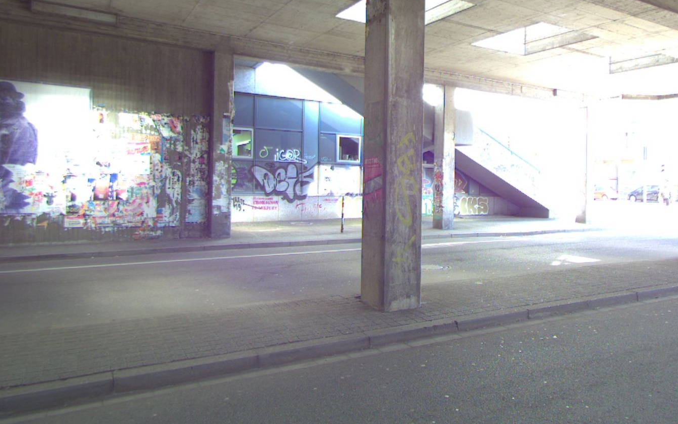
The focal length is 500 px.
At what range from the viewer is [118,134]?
1173 cm

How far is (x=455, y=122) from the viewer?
54.1ft

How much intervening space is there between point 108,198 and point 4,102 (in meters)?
2.68

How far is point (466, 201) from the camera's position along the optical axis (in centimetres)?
2089

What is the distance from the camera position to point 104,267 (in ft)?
28.6

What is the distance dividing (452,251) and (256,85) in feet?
30.5

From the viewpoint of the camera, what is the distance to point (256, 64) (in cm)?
1648

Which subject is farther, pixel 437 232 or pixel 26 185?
pixel 437 232

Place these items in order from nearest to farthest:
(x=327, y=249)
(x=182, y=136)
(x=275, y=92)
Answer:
(x=327, y=249) < (x=182, y=136) < (x=275, y=92)

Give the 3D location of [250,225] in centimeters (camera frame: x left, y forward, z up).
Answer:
(255, 1492, -38)

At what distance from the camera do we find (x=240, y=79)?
1627 cm

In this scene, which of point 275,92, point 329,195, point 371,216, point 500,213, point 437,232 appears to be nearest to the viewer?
point 371,216

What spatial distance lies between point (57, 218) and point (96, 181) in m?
1.07

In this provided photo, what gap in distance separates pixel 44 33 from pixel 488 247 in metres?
10.5

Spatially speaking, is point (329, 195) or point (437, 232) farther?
point (329, 195)

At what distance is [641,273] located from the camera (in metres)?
7.18

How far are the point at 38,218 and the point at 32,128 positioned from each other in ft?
6.00

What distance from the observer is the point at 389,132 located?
5.20 meters

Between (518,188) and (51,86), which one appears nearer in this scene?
(51,86)

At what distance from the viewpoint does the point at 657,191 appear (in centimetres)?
2697

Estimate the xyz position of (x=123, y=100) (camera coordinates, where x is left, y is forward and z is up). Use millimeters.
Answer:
(4856, 11738, 2461)

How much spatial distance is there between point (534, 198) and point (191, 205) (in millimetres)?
13855

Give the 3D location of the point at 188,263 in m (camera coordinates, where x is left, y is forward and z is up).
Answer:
(2.62, 9.12, -0.85)
